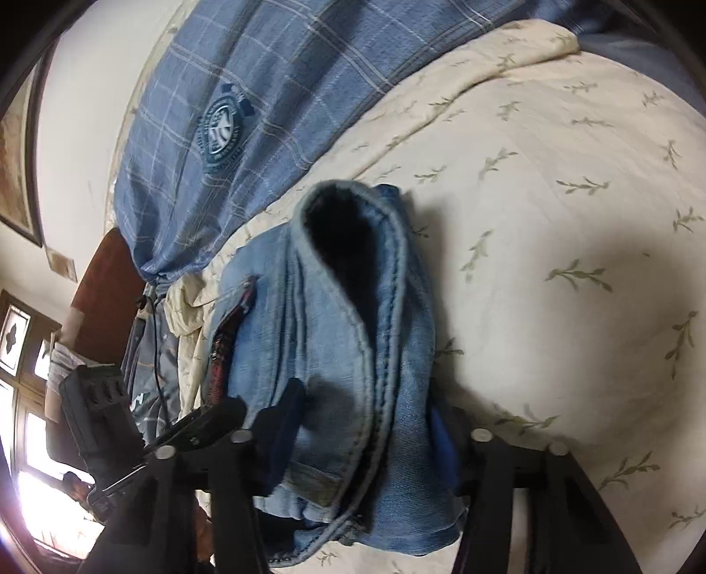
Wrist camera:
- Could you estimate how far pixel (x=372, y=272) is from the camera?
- around 12 centimetres
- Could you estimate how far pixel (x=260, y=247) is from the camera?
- around 17 centimetres
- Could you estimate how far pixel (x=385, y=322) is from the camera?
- around 11 centimetres
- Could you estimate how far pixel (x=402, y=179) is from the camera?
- around 18 centimetres
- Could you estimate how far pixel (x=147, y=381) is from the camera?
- around 48 centimetres
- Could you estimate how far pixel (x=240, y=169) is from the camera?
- around 37 centimetres
